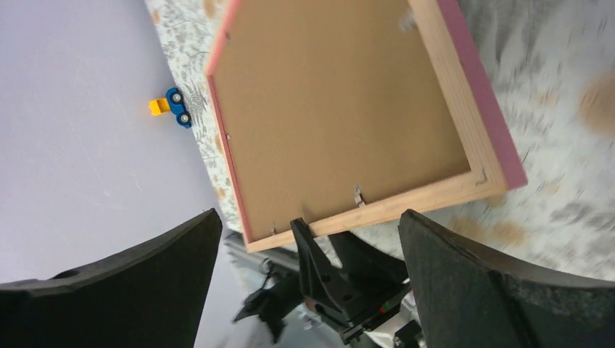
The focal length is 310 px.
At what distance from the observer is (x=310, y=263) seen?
1.013ft

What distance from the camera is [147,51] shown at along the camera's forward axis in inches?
28.51

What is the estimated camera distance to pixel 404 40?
192 mm

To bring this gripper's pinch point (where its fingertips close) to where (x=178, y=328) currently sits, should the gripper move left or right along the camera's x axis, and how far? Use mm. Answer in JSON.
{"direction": "left", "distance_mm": 43}

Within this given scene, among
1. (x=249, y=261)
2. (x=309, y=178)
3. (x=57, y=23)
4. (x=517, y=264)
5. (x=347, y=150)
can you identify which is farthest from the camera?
(x=249, y=261)

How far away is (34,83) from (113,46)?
16.7 cm

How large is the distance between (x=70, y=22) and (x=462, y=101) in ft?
2.573

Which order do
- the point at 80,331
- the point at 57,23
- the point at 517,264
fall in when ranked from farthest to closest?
the point at 57,23
the point at 517,264
the point at 80,331

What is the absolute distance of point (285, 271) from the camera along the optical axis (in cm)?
65.5

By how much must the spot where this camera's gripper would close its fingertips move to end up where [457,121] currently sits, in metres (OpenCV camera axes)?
(0.078, -0.048, 0.013)

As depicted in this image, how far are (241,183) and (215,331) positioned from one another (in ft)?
1.843

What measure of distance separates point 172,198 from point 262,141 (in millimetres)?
461

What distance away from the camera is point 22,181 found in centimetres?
59.0

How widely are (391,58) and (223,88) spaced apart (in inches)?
14.98

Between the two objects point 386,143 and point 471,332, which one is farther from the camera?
point 386,143

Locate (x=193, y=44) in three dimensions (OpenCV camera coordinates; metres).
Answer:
(-0.223, -0.253, 0.593)

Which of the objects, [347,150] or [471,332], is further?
[347,150]

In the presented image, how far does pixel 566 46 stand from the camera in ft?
0.736

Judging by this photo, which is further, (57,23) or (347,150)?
(57,23)

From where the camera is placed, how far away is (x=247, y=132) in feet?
1.522

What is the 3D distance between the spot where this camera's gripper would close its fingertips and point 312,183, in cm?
17.3

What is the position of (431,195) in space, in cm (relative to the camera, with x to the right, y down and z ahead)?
(7.1, 1.0, 18.2)

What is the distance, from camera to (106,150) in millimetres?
679

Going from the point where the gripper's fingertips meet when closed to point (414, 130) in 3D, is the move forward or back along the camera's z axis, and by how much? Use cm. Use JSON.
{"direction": "forward", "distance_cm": 4.6}

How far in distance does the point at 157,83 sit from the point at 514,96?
2.411 ft

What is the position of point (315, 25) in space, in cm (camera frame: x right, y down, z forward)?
(0.4, -13.5, 27.7)

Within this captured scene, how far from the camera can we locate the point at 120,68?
69.0 cm
